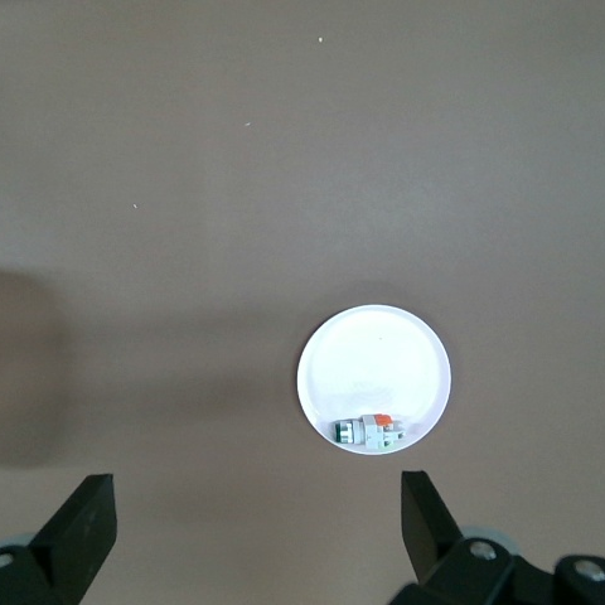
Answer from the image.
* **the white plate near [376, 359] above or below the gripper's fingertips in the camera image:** Above.
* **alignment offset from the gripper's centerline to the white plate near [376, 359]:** Right: 5 inches; down: 2 inches.
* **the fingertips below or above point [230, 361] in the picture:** Below.
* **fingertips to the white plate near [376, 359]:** 18 inches.
